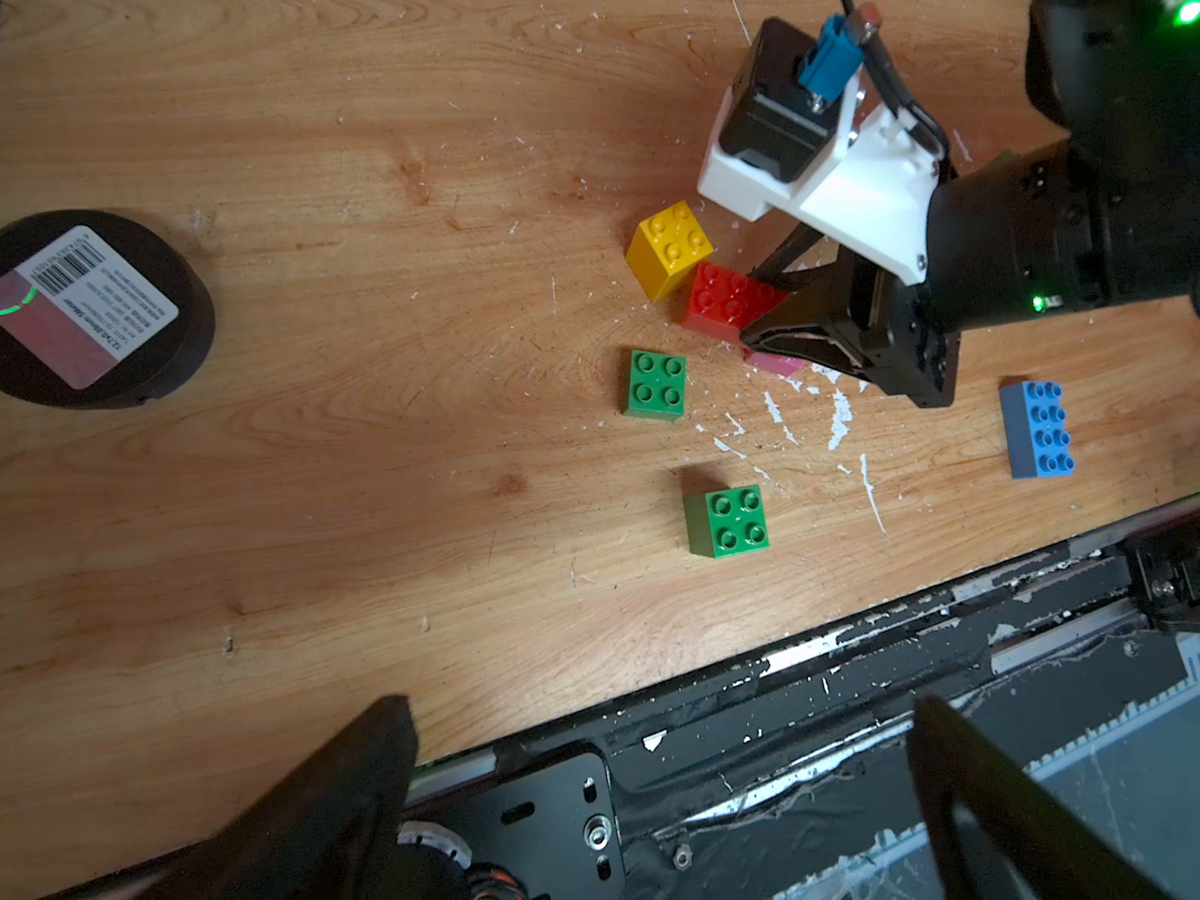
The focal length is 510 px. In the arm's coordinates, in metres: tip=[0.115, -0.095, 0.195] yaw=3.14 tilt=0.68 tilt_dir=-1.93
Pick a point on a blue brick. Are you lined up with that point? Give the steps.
Blue brick: at (1031, 401)
Spot straight below the gripper: (563, 595)
Gap right in the picture: about 0.314 m
Gap up in the picture: about 0.111 m
Picture right, in the arm's axes = (cos(yaw), sin(yaw)) = (cos(3.14), sin(3.14)) = (-1.000, 0.002)
Picture up, in the arm's axes = (-sin(yaw), cos(yaw)) = (-0.002, -1.000)
Move = gap right * picture right + gap up * picture up = 0.314 * (-1.000, 0.002) + 0.111 * (-0.002, -1.000) = (-0.314, -0.110) m
Goal = tip + move = (0.115, -0.095) + (-0.314, -0.110) = (-0.199, -0.205) m
Length of the move = sqrt((-0.314)^2 + (-0.110)^2) = 0.333 m
Lined up (within 0.02 m)? 0.333 >= 0.02, so no
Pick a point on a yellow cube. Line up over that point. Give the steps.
Yellow cube: at (671, 245)
Spot straight below the gripper: (563, 595)
Gap right in the picture: about 0.049 m
Gap up in the picture: about 0.172 m
Picture right, in the arm's axes = (cos(yaw), sin(yaw)) = (cos(3.14), sin(3.14)) = (-1.000, 0.002)
Picture up, in the arm's axes = (-sin(yaw), cos(yaw)) = (-0.002, -1.000)
Move = gap right * picture right + gap up * picture up = 0.049 * (-1.000, 0.002) + 0.172 * (-0.002, -1.000) = (-0.049, -0.172) m
Goal = tip + move = (0.115, -0.095) + (-0.049, -0.172) = (0.066, -0.267) m
Length of the move = sqrt((-0.049)^2 + (-0.172)^2) = 0.179 m
Lined up to begin with (within 0.02 m)? 0.179 >= 0.02, so no
